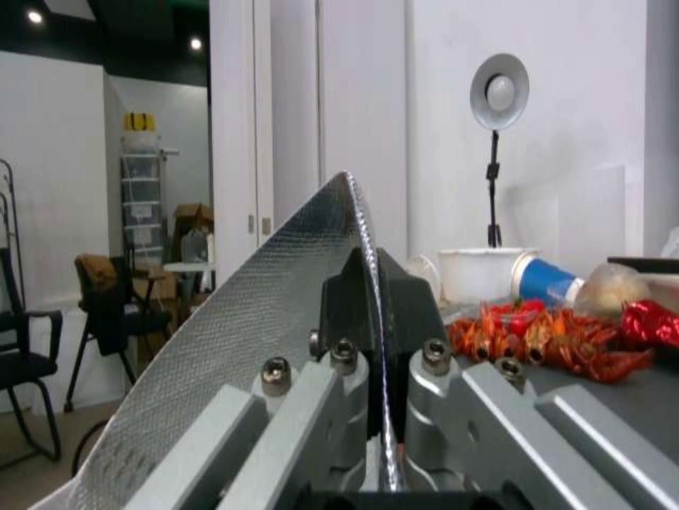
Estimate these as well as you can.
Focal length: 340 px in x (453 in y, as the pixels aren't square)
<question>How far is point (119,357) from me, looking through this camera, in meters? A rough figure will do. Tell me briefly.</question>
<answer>It's roughly 2.5 m from the lens.</answer>
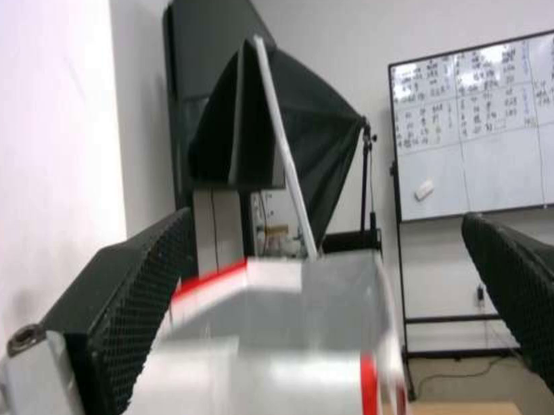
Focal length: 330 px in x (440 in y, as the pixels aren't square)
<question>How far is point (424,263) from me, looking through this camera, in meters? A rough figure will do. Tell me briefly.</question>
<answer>It's roughly 2.6 m from the lens.</answer>
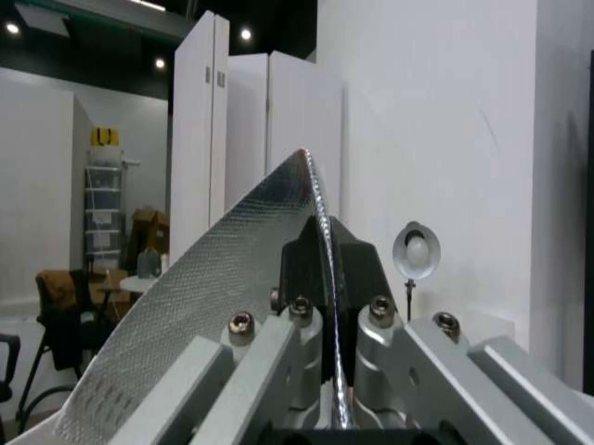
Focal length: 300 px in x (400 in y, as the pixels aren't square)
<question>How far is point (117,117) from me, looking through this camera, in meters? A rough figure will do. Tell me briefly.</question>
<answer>It's roughly 5.2 m from the lens.</answer>
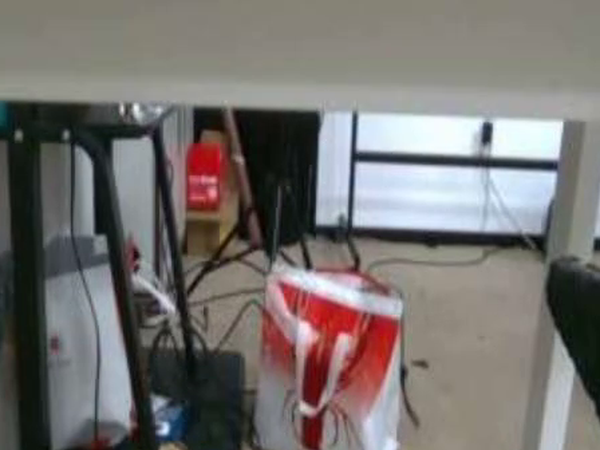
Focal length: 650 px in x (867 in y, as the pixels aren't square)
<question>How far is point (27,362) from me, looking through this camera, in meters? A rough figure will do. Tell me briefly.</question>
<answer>It's roughly 1.0 m from the lens.</answer>
